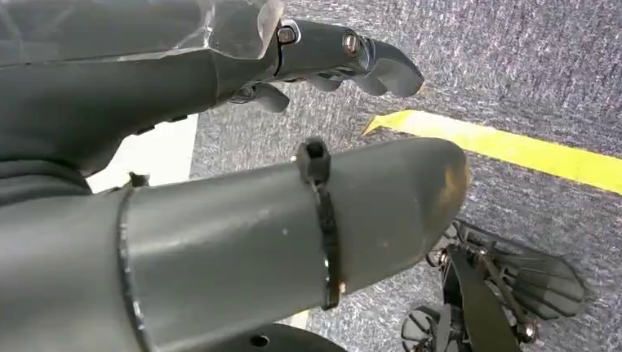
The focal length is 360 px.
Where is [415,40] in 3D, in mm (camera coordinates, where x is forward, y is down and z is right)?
(648, -251, 193)

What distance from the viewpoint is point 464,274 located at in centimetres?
43.9

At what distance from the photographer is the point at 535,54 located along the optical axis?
0.516 meters

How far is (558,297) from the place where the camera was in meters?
0.494

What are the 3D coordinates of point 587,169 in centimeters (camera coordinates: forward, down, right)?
(47.6, -0.9, 38.5)

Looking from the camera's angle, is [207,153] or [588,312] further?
[207,153]

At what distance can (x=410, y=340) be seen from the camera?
26.01 inches

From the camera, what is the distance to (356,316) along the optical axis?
76.8 cm

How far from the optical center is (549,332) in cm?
51.3

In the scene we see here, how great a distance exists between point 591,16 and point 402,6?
0.308 meters

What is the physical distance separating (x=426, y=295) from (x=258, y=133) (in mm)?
583

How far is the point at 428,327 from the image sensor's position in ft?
2.095

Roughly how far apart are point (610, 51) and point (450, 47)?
224 millimetres

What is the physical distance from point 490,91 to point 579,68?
0.121m

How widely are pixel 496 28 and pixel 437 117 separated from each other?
0.165 m

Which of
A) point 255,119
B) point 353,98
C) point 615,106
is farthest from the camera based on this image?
point 255,119

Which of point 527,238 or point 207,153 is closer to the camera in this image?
point 527,238

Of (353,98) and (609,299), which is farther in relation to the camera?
(353,98)

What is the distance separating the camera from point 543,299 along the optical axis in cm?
50.5

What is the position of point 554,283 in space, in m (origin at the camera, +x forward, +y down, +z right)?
(0.496, 0.156, 0.353)

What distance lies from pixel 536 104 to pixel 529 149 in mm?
68

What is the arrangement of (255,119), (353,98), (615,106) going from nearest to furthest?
(615,106), (353,98), (255,119)

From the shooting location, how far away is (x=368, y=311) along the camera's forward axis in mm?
748
